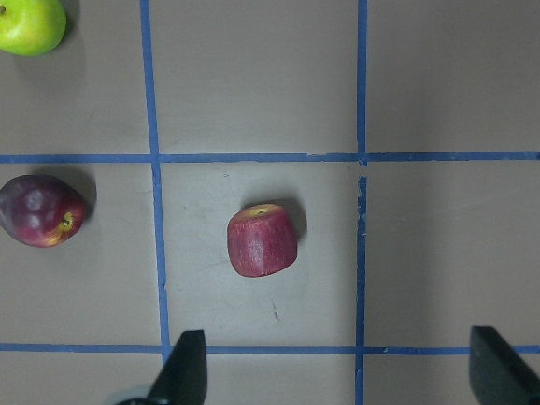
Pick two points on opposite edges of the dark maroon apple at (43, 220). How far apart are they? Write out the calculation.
True span ≈ 7.7 cm
Edges: (43, 175), (43, 247)
Apparent span = 247 - 175 = 72 px
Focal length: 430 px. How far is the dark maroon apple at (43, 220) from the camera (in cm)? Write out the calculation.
Distance = focal length · true span / apparent span = 430 · 7.7 / 72 = 46.0 cm
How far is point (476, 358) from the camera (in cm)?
14.0
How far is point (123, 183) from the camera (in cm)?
50.8
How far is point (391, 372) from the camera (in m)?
0.54
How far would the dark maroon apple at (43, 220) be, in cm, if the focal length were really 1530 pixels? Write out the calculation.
Distance = focal length · true span / apparent span = 1530 · 7.7 / 72 = 163.6 cm
